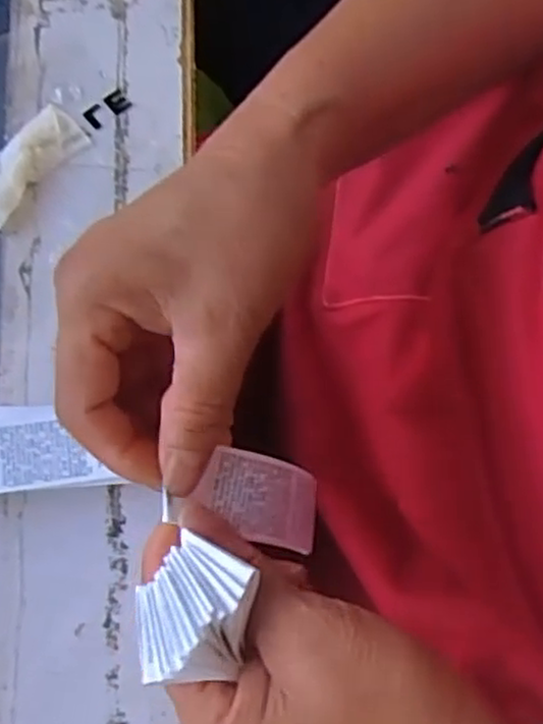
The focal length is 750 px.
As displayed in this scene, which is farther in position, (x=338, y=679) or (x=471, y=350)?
(x=471, y=350)

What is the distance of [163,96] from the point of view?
0.392m

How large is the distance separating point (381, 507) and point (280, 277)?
16.4 centimetres

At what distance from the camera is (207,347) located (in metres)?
0.237

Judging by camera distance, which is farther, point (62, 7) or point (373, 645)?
point (62, 7)

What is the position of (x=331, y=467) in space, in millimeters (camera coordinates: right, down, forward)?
(31, 55, 383)

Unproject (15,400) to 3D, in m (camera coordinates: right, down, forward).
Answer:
(-0.119, 0.018, 0.347)

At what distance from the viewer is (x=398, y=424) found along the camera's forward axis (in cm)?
35.8

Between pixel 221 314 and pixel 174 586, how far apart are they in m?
0.086

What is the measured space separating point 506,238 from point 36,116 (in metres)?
0.239

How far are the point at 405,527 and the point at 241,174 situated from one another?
0.195 meters

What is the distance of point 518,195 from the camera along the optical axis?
0.998ft

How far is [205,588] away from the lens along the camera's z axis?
0.225 meters

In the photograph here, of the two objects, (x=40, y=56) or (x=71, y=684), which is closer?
(x=71, y=684)

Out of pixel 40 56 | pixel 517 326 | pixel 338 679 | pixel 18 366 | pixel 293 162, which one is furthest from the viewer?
pixel 40 56

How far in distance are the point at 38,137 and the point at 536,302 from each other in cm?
25.0

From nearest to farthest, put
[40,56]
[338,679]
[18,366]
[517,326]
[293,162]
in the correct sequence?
[338,679], [293,162], [517,326], [18,366], [40,56]

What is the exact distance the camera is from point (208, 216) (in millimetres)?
236

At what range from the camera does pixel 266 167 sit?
24.0 centimetres

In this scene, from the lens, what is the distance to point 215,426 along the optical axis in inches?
9.53

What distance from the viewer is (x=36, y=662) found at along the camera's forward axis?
1.040ft

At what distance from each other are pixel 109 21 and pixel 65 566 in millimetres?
281

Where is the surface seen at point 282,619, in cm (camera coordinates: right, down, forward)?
(0.4, 8.1, 23.0)
